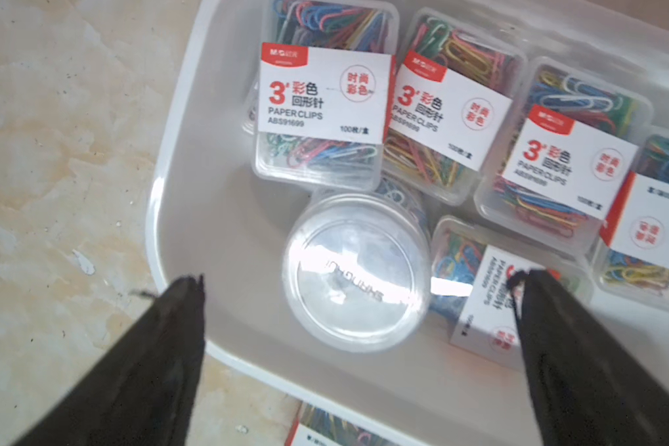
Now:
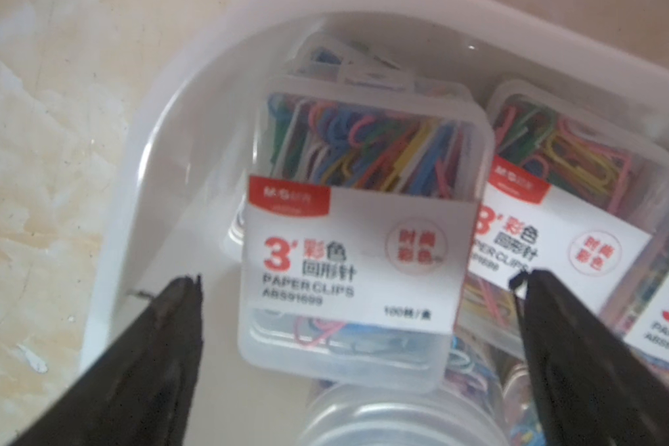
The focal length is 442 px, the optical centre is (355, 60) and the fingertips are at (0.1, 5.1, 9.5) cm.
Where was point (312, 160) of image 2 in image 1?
[298, 39]
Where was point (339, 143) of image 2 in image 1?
[314, 29]
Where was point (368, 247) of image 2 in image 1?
[330, 84]
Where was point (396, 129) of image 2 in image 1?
[348, 21]
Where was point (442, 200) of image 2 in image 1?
[372, 53]
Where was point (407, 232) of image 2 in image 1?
[352, 74]
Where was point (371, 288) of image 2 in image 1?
[332, 112]
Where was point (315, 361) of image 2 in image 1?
[301, 174]
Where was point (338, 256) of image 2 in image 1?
[312, 92]
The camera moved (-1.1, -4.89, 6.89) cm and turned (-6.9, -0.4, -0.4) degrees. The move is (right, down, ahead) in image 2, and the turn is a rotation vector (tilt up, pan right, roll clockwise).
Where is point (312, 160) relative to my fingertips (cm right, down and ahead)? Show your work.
In image 1: (298, 39)
Lens distortion: small
Without the rotation = (298, 39) rotated by (6.9, 0.4, 0.4) degrees = (301, -15)
Parallax in y = -15 - 160 = -175 px
Pixels from centre = -15 - 60 = -75 px
Depth = (focal length * move down - pixels from centre * move ahead) / parallax = (442 * (-4.89) - (-75) * 6.89) / (-175) = (-2161.38 - (-516.75)) / (-175) = -1644.63 / (-175) = 9.4 cm
Right of the camera = (x - centre x) * depth / focal length = (312 - 355) * 9.4 / 442 = -0.9 cm
Down from the camera = (y - centre y) * depth / focal length = (160 - 60) * 9.4 / 442 = 2.1 cm
From the fingertips = (right, down, depth) - fingertips = (-0.9, 2.1, 9.4) - (0.1, 5.1, 9.5) = (-1.0, -3.0, -0.1) cm
If I closed now, would that point be between the fingertips? no
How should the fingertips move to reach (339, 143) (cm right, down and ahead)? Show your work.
In image 1: (314, 29)
Lens distortion: small
Without the rotation = (314, 29) rotated by (6.9, 0.4, 0.4) degrees = (317, -25)
Parallax in y = -25 - 143 = -168 px
Pixels from centre = -25 - 60 = -85 px
Depth = (focal length * move down - pixels from centre * move ahead) / parallax = (442 * (-4.89) - (-85) * 6.89) / (-168) = (-2161.38 - (-585.65)) / (-168) = -1575.73 / (-168) = 9.4 cm
Right of the camera ~ -0.4 cm
Down from the camera ~ 1.6 cm
From the fingertips = (right, down, depth) - fingertips = (-0.4, 1.6, 9.4) - (0.1, 5.1, 9.5) = (-0.5, -3.5, -0.1) cm
If I closed now, would that point be between the fingertips? no
